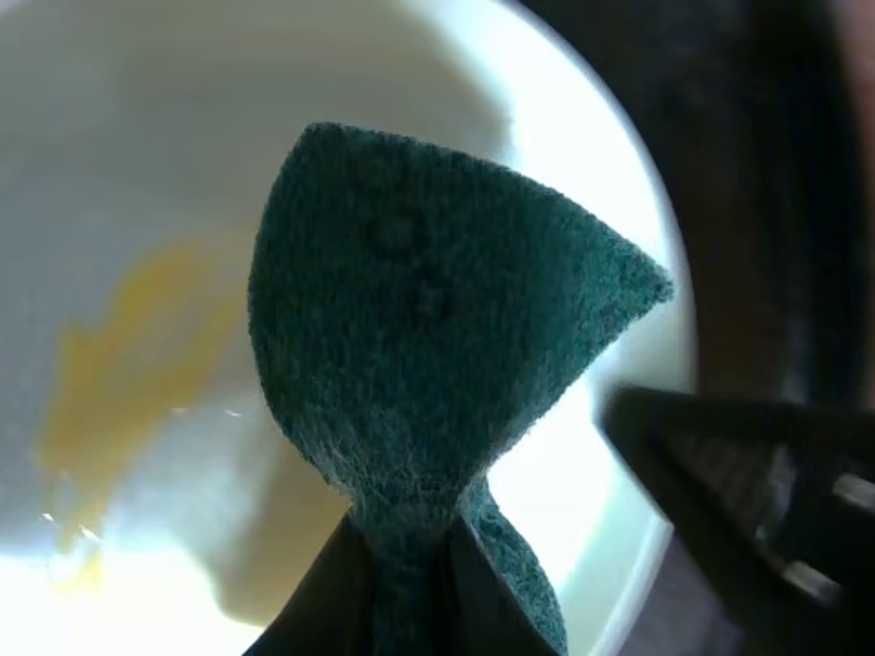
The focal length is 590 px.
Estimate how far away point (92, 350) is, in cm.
11.2
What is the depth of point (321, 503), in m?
0.132
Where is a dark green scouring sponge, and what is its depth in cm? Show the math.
Location: (436, 347)
Edges: (378, 558), (494, 165)
Size in pixels = √((494 - 378)² + (558 - 165)²) = 410 px
Physical size ≈ 5.5 cm
Depth = focal length · physical size / size in pixels = 590 · 5.5 / 410 = 7.9 cm
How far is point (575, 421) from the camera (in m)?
0.170
